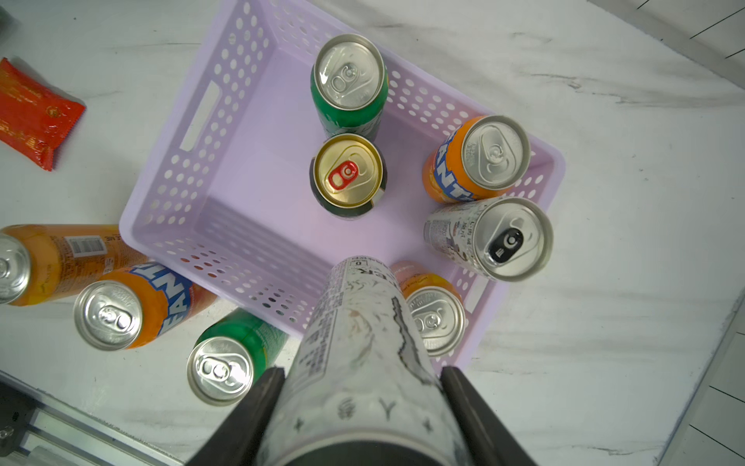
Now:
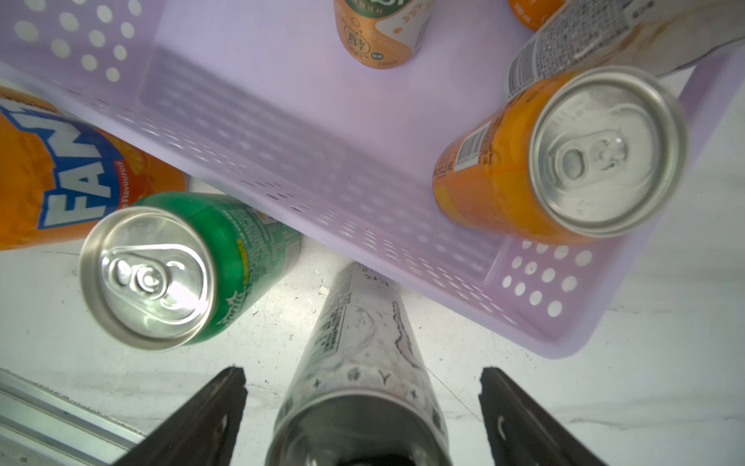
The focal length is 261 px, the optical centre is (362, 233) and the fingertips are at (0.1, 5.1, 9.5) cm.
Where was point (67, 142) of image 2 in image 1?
[172, 287]
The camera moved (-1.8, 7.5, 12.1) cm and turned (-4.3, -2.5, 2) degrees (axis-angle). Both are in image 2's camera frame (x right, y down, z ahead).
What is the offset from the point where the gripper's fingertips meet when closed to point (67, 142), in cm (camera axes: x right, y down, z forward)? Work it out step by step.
In image 1: (172, 287)
Lens distortion: small, but non-square pixels can throw off triangulation
Depth: about 12.6 cm
Right of the camera: about -14.3 cm
Down from the camera: about -4.1 cm
Offset = (right, down, depth) - fingertips = (-14.3, -4.1, 12.6) - (0.1, 5.1, 9.5) = (-14.4, -9.2, 3.1) cm
Would closing now pinch that exact spot? no
